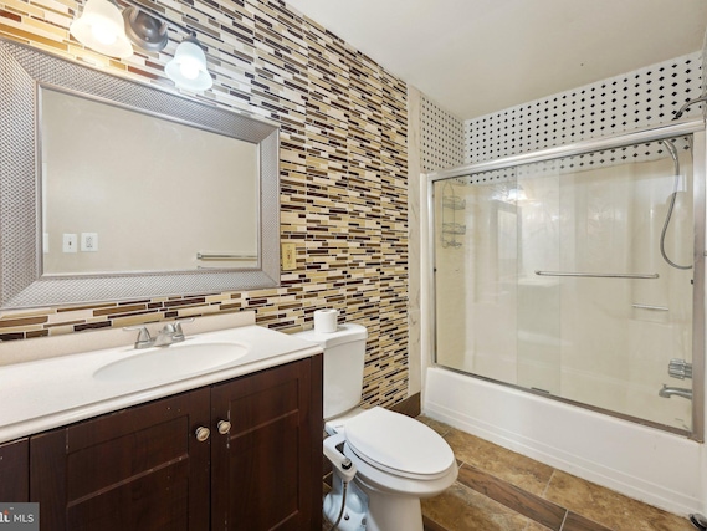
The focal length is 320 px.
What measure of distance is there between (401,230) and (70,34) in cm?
176

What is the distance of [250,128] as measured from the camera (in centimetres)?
137

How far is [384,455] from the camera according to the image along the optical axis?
3.84 ft

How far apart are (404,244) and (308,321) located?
36.0 inches

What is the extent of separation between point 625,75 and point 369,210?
1905mm

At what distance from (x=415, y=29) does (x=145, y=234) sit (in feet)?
5.37

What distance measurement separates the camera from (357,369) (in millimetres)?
1530

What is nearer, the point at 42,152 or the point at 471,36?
the point at 42,152

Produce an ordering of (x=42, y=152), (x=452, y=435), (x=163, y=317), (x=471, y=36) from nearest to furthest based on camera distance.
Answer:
(x=42, y=152)
(x=163, y=317)
(x=471, y=36)
(x=452, y=435)

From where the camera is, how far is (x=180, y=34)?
121 centimetres

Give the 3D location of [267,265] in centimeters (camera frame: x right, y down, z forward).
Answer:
(-39, 0, 144)

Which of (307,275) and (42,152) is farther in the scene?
(307,275)

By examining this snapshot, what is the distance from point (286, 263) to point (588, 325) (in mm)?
2218

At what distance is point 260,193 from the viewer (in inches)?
55.6

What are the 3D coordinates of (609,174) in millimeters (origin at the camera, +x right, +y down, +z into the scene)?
(1717, -610, 2170)

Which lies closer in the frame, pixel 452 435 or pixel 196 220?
pixel 196 220

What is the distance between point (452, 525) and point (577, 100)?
8.94 ft

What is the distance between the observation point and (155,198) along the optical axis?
116 cm

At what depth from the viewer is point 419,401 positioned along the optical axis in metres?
2.30

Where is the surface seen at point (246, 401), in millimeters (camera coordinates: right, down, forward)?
(-306, 386, 909)

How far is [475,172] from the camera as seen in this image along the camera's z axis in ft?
7.12

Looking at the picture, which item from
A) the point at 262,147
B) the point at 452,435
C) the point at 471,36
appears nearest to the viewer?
the point at 262,147

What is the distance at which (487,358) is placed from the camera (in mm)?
2387
